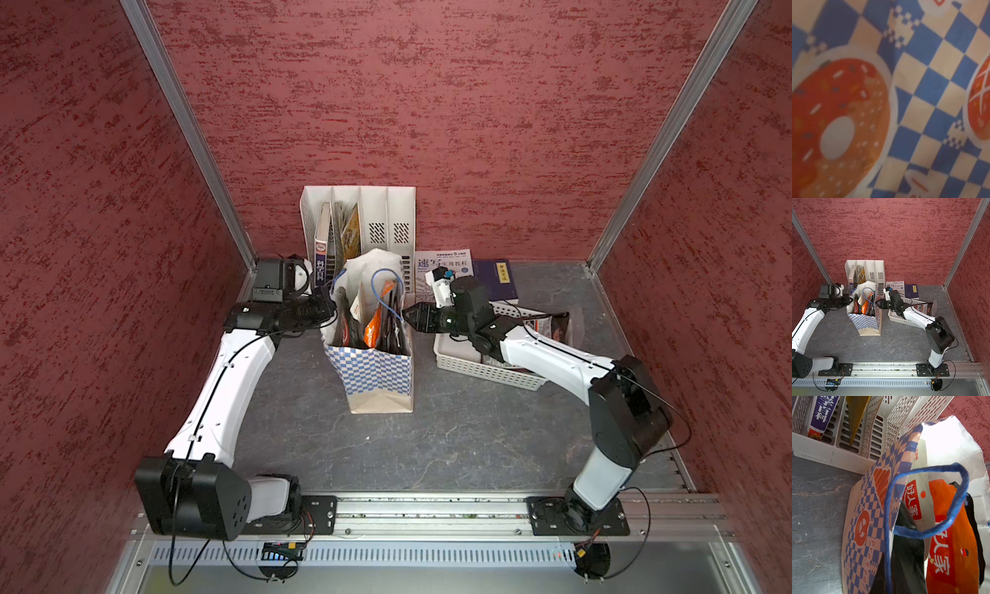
Work out how far the bag at (914, 35) is from the camera's viewpoint. A rough figure will do. Reply in plain English. -> The estimated depth of the bag at (914, 35) from the camera is 91 millimeters.
Find the depth of the spot at pixel (934, 71). A rough figure will do. Reply in plain English. -> The z-distance from the camera to the spot at pixel (934, 71) is 99 millimeters.
Looking at this photo, what's the depth of the spot at pixel (934, 142)? A rough figure will do. Reply in plain English. -> The picture puts the spot at pixel (934, 142) at a depth of 108 millimeters.
What is the distance between the camera and the spot at pixel (889, 51)? A rough figure will do. Reply in plain English. -> From where the picture was taken, the spot at pixel (889, 51) is about 88 millimeters away.
The spot at pixel (871, 24) closer than 45 millimeters to the lens? -> no
How distant is the bag at (914, 35) from the spot at pixel (850, 123)? A rough figure will do. Reply in plain English. -> Between the spot at pixel (850, 123) and the bag at (914, 35), the distance is 35 millimeters.
